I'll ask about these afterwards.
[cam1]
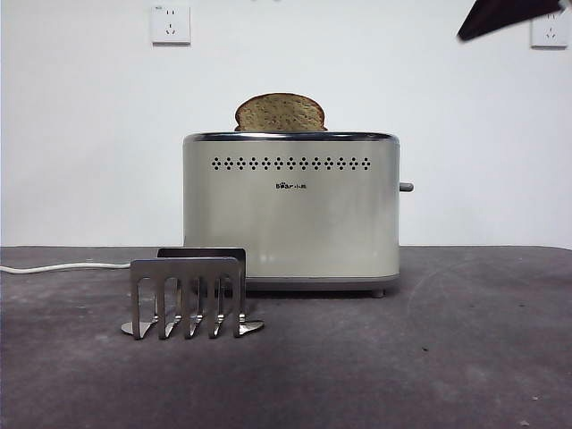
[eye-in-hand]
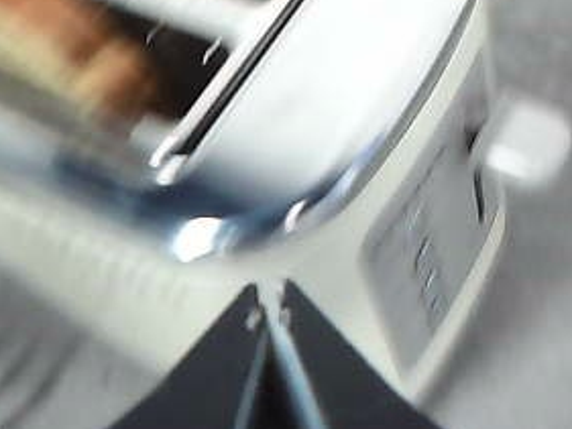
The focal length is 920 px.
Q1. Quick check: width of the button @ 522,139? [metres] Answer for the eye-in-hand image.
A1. 0.025

